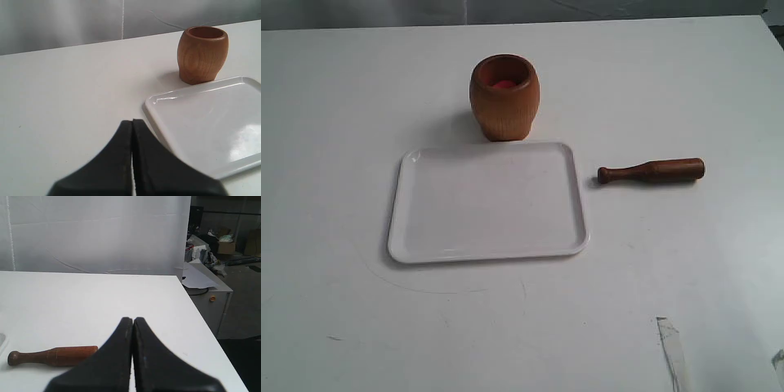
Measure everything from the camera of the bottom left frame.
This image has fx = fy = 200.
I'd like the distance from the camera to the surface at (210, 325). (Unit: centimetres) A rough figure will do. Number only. 109
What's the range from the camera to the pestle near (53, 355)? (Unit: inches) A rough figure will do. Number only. 13
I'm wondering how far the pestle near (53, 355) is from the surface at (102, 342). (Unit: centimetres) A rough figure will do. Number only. 10
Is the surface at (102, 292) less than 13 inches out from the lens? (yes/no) No.
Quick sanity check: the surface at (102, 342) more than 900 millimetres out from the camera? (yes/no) No.
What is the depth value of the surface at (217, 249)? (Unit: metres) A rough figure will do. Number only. 2.81
